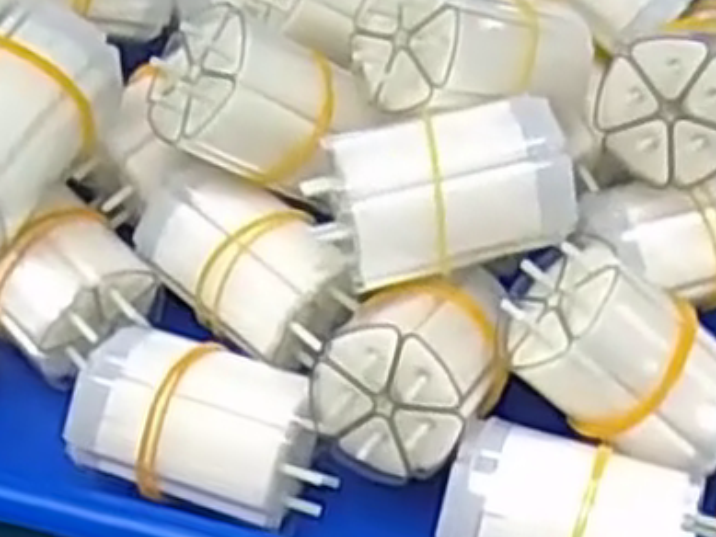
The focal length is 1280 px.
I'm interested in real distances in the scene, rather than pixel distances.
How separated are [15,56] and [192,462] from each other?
11.0 centimetres

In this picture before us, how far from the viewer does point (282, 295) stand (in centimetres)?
33.3

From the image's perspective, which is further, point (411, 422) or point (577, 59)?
point (577, 59)

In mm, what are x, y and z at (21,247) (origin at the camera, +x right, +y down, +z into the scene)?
(-87, -6, 338)

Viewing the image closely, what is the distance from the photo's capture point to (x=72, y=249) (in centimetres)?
34.1

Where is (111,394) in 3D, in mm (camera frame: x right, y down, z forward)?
(-60, 31, 320)

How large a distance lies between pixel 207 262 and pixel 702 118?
134 mm

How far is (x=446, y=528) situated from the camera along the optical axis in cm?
30.6

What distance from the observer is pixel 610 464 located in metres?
0.306

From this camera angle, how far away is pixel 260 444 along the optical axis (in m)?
0.309

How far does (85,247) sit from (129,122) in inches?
1.46

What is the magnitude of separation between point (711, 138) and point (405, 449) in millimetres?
109

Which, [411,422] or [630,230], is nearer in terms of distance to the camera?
[411,422]

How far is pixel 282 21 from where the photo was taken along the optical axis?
1.212 ft

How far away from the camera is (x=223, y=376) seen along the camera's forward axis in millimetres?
316

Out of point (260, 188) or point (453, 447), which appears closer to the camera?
point (453, 447)

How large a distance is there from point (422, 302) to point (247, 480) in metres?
0.060

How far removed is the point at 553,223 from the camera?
312 millimetres

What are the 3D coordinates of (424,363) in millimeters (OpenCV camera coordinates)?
(15, 22, 301)

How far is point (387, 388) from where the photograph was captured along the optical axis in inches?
11.90

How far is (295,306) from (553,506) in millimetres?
83
